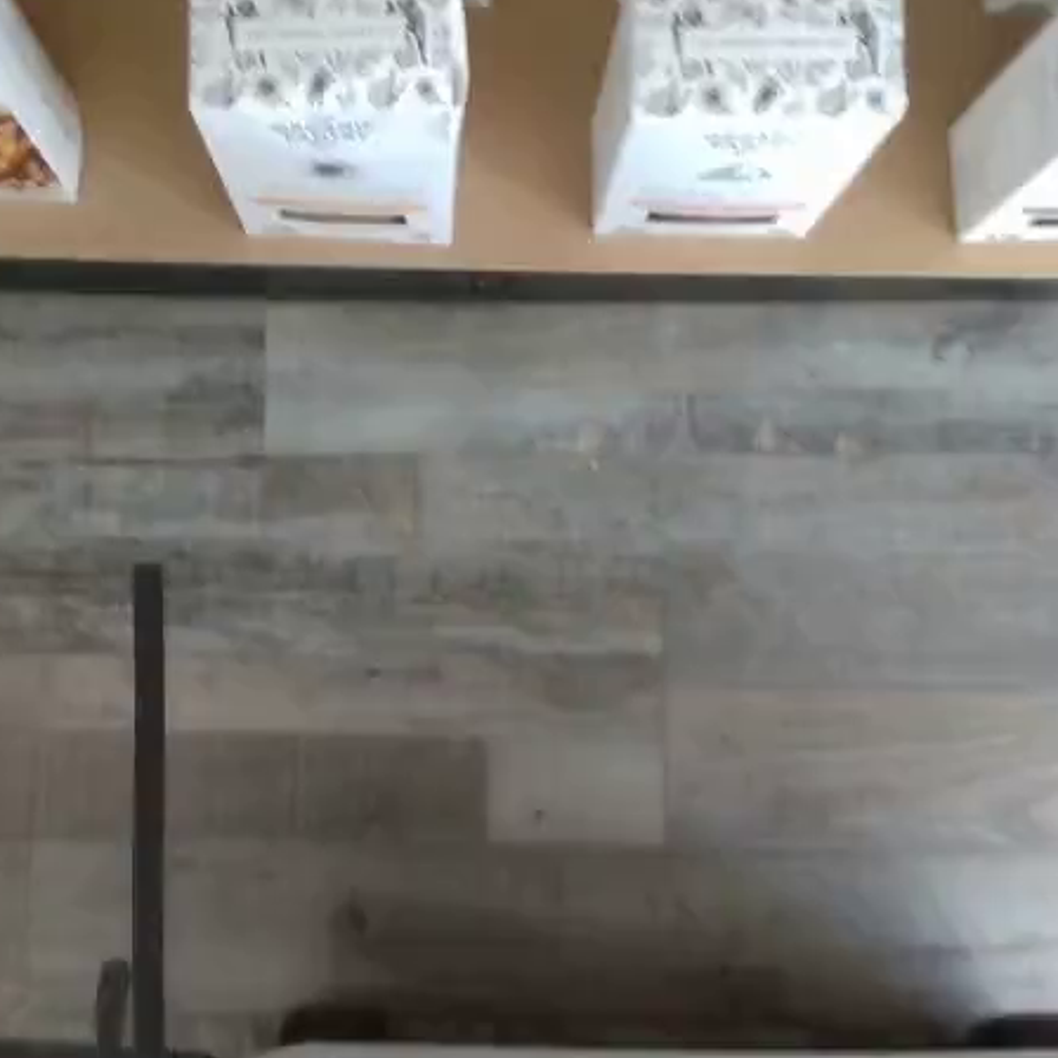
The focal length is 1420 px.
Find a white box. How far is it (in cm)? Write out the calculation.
Location: (329, 83)
Edge pixels: (192, 110), (464, 110)
Size in the image = 464 - 192 = 272 px
True size ~ 12.2 cm
Depth = focal length * true size / size in the image = 1420 * 12.2 / 272 = 63.7 cm
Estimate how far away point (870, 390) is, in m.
0.871
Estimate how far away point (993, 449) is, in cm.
86.4
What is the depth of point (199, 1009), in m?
0.853
